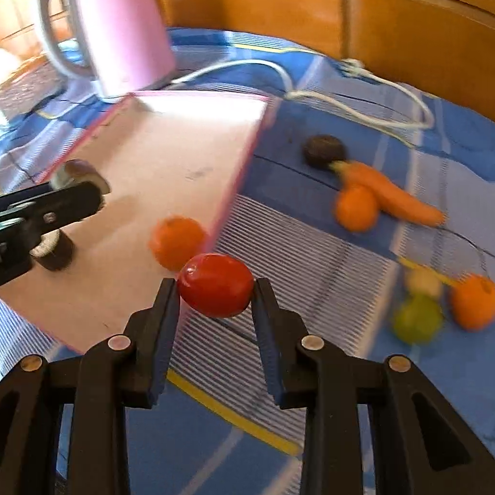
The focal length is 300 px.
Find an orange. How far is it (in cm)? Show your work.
Position in the image: (176, 239)
Opposite edges: (155, 258), (196, 221)
Size in the image = √((196 − 155)² + (258 − 221)²) = 55 px
True size ≈ 3.7 cm
Depth = focal length × true size / size in the image = 300 × 3.7 / 55 = 20.2 cm
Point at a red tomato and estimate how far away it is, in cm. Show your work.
Position in the image: (214, 282)
Opposite edges: (183, 268), (249, 301)
Size in the image = √((249 − 183)² + (301 − 268)²) = 74 px
True size ≈ 2.9 cm
Depth = focal length × true size / size in the image = 300 × 2.9 / 74 = 11.8 cm
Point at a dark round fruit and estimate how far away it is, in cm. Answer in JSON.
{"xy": [321, 150], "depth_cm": 26.1}
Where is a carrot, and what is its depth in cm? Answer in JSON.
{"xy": [396, 202], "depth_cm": 21.1}
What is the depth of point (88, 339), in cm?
17.8
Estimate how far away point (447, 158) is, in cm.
25.0
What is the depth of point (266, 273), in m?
0.204
